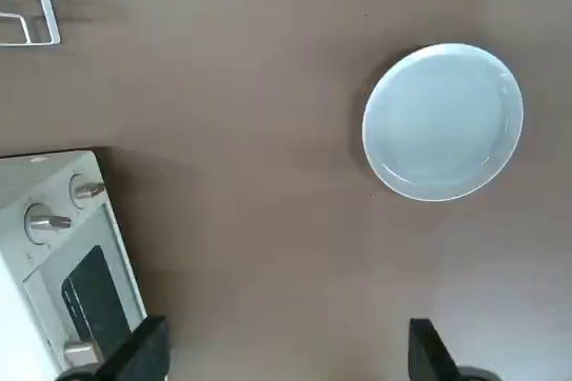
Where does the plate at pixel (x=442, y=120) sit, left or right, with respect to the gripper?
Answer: right
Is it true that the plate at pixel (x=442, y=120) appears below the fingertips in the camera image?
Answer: no
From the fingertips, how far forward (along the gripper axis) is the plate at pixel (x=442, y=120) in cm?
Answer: 34.3
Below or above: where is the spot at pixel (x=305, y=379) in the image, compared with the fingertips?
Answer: below
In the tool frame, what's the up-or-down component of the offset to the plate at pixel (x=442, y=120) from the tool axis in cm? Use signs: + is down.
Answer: -9.3
